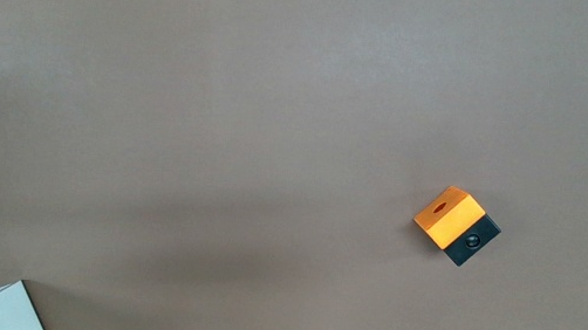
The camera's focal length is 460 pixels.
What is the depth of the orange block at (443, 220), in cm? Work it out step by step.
Real span: about 7.1 cm
Opposite edges: (428, 234), (471, 196)
Span in pixels = sqrt((471 - 428)^2 + (234 - 196)^2) = 57 px
Depth = focal length * real span / span in pixels = 460 * 7.1 / 57 = 57.3 cm
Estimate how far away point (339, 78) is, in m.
0.613
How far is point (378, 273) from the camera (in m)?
0.658
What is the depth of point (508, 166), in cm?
62.6
